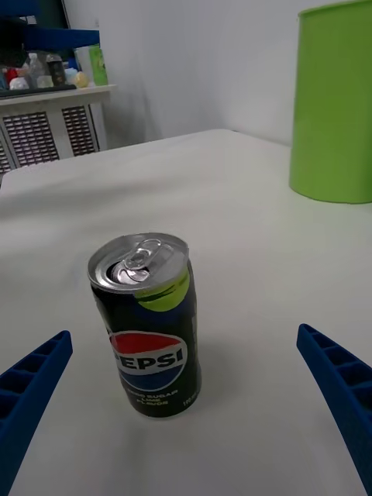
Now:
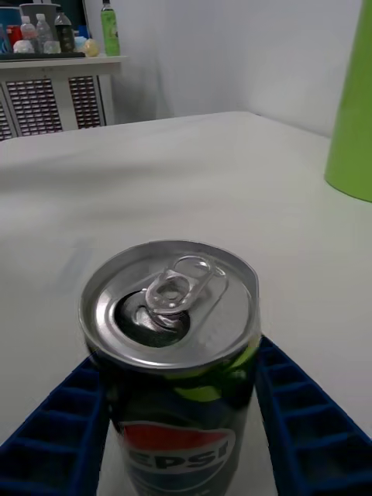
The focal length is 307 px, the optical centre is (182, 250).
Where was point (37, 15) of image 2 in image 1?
[30, 55]
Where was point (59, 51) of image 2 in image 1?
[51, 85]
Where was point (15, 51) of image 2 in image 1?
[11, 88]
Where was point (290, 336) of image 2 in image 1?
[245, 305]
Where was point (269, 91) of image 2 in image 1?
[243, 110]
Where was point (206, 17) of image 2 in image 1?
[183, 48]
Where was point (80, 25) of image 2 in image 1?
[70, 57]
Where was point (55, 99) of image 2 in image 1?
[50, 130]
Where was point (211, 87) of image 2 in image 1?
[193, 109]
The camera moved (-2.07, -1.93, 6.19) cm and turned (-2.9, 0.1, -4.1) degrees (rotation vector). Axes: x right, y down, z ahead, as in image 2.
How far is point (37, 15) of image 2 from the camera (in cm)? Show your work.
Match in image 1: (30, 55)
Lens distortion: too large to triangulate
Estimated depth ≈ 131.7 cm
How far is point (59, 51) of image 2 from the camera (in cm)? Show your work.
Match in image 1: (51, 85)
Lens distortion: too large to triangulate
Estimated depth ≈ 137.3 cm
